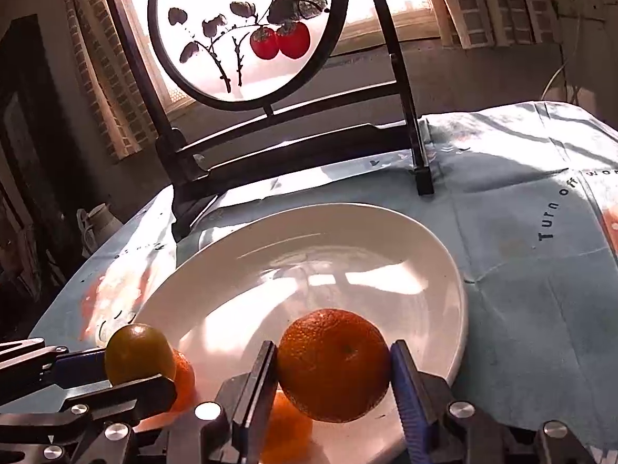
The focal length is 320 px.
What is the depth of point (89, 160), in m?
1.178
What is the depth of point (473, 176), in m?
0.310
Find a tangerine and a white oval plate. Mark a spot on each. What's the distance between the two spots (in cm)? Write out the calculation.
Tangerine: at (333, 357), depth ≈ 10.6 cm
White oval plate: at (371, 262), depth ≈ 25.2 cm
Difference in the image plane ≈ 4.4 cm
Depth difference = 25.2 − 10.6 = 14.6 cm
Distance = √(difference in the image plane² + depth difference²) = √(4.4² + 14.6²) = 15.2 cm
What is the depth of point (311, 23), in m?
0.277
